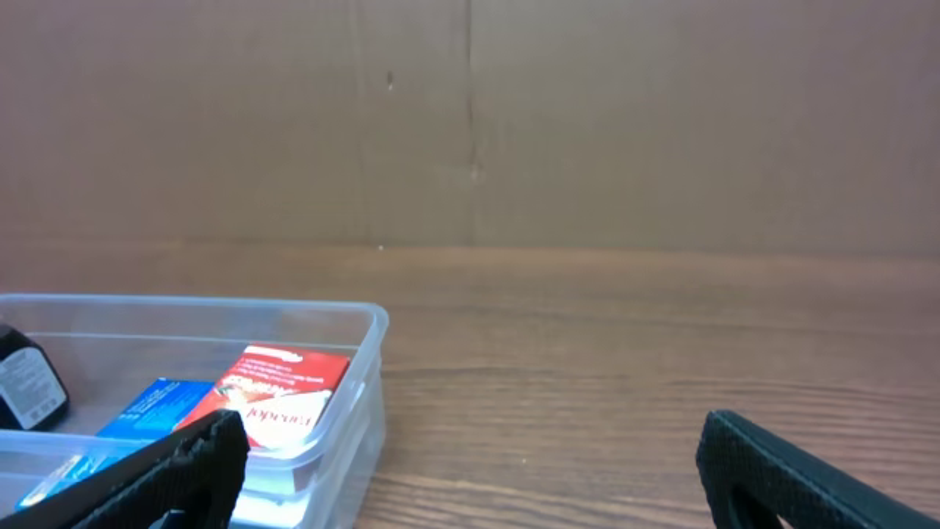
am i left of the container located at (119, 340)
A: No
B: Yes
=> A
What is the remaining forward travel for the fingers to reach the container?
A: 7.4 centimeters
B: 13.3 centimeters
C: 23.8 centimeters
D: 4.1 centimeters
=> C
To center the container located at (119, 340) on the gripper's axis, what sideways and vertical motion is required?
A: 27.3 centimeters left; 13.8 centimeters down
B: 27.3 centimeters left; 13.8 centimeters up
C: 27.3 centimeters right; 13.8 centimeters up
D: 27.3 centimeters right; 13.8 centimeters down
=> A
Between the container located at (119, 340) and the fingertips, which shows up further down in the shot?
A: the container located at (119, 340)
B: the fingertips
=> B
